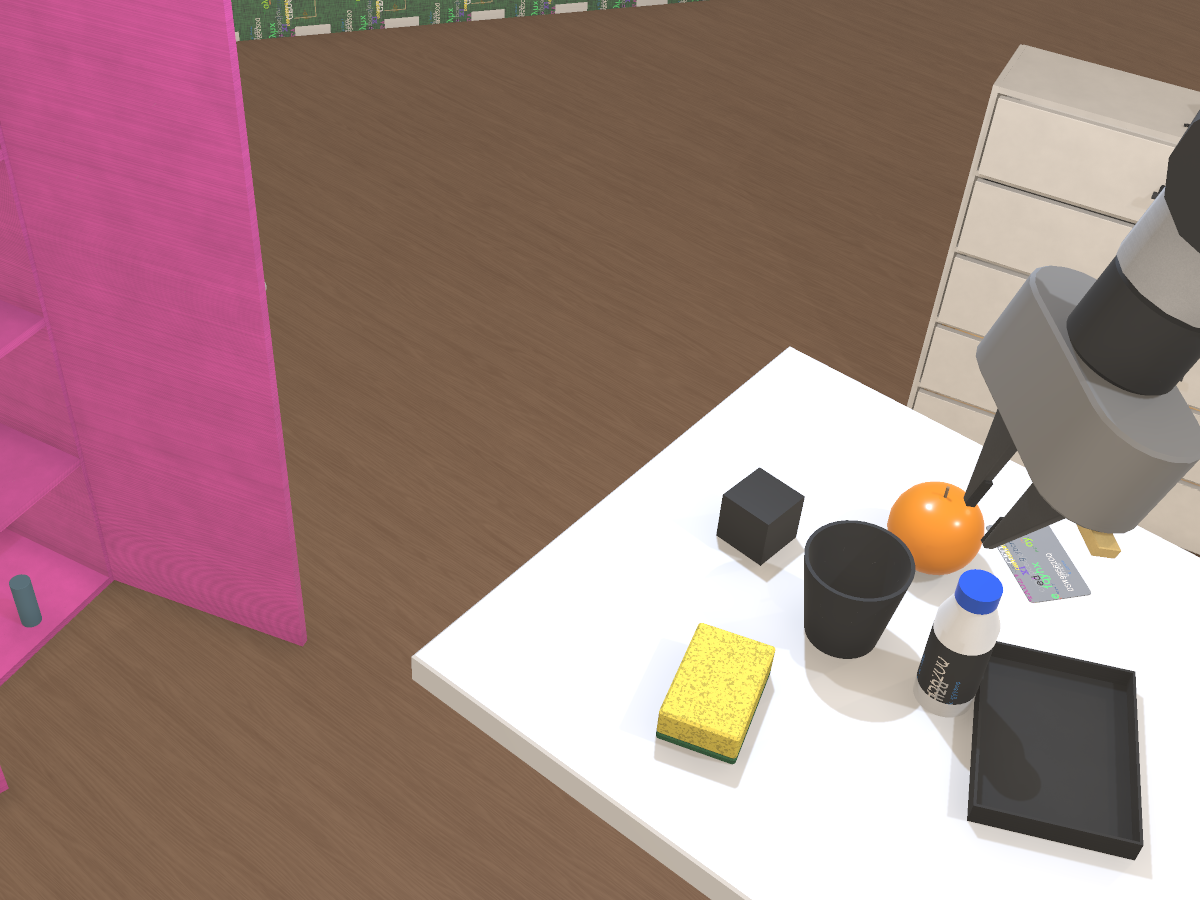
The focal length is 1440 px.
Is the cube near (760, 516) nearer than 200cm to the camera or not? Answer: yes
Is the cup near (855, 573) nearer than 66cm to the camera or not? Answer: no
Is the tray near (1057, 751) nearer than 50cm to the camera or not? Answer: no
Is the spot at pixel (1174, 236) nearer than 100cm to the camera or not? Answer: yes
